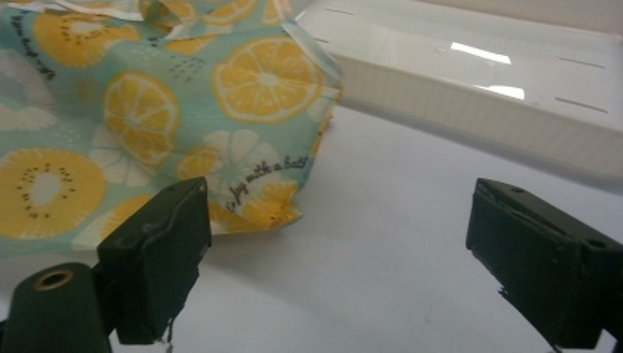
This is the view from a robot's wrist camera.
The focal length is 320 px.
Seen from the camera, of the spot at pixel 460,56 and the spot at pixel 447,81 the further one is the spot at pixel 460,56.
Of the spot at pixel 240,330 and the spot at pixel 375,247, the more distant from the viewpoint is the spot at pixel 375,247.
The spot at pixel 447,81 and the spot at pixel 43,150 sit about 23.1 cm from each other.
The distance from the camera to the spot at pixel 525,180 is 21.4 cm.
In this image, the depth of the spot at pixel 43,150 is roughly 15.6 cm.
